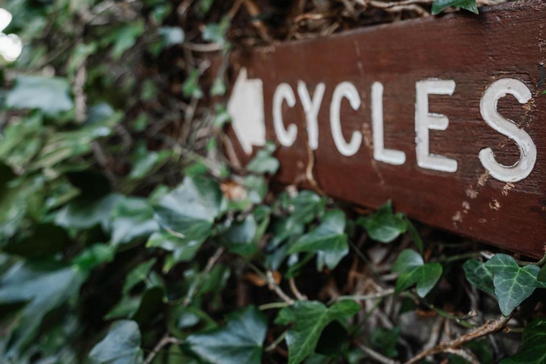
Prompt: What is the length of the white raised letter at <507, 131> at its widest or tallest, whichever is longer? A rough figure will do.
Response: 6 centimetres

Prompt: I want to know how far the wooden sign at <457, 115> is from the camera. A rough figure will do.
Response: 29 centimetres

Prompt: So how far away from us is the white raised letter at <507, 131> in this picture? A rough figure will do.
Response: 26 centimetres

